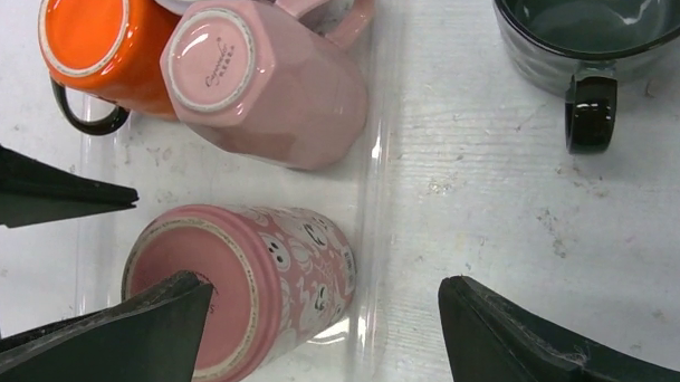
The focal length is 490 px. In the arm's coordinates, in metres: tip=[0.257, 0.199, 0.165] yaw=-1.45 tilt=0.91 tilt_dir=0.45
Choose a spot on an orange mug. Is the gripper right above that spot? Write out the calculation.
Orange mug: pixel (105, 26)
Where the gripper would land: (423, 245)
Gap right in the image ≈ -0.167 m
Gap up in the image ≈ 0.127 m
Image right, in the arm's axes = (cos(yaw), sin(yaw)) = (cos(-1.45), sin(-1.45)) = (0.121, -0.993)
Image up, in the arm's axes = (-sin(yaw), cos(yaw)) = (0.993, 0.121)
Move = gap right * image right + gap up * image up = -0.167 * (0.121, -0.993) + 0.127 * (0.993, 0.121) = (0.106, 0.181) m
New position = tip + move = (0.257, 0.199) + (0.106, 0.181) = (0.363, 0.380) m
Length of the move = sqrt(0.106^2 + 0.181^2) = 0.210 m
Lined up (within 0.02 m)? 0.210 >= 0.02, so no
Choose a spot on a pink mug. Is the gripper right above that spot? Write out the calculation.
Pink mug: pixel (266, 87)
Where the gripper would land: (423, 245)
Gap right in the image ≈ -0.049 m
Gap up in the image ≈ 0.075 m
Image right, in the arm's axes = (cos(yaw), sin(yaw)) = (cos(-1.45), sin(-1.45)) = (0.121, -0.993)
Image up, in the arm's axes = (-sin(yaw), cos(yaw)) = (0.993, 0.121)
Move = gap right * image right + gap up * image up = -0.049 * (0.121, -0.993) + 0.075 * (0.993, 0.121) = (0.069, 0.058) m
New position = tip + move = (0.257, 0.199) + (0.069, 0.058) = (0.326, 0.257) m
Length of the move = sqrt(0.069^2 + 0.058^2) = 0.090 m
Lined up (within 0.02 m)? 0.090 >= 0.02, so no
